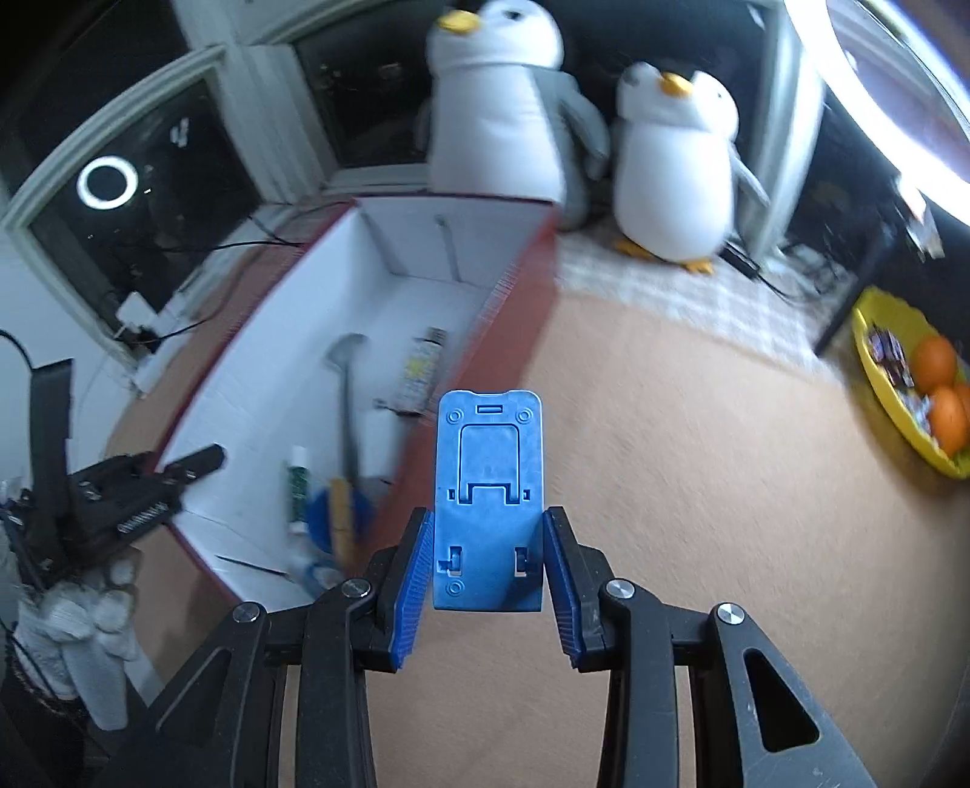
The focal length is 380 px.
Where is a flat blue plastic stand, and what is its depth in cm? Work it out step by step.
Pixel: (488, 485)
Opposite edges: (434, 499), (543, 502)
Size in pixels = √((543 − 434)² + (502 − 499)²) = 109 px
Real size ≈ 3.6 cm
Depth = focal length × real size / size in pixels = 380 × 3.6 / 109 = 12.6 cm
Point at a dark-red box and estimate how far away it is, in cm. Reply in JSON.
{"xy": [424, 248], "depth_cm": 32.1}
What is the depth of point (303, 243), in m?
0.448
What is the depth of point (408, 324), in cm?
32.8
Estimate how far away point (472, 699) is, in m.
0.182
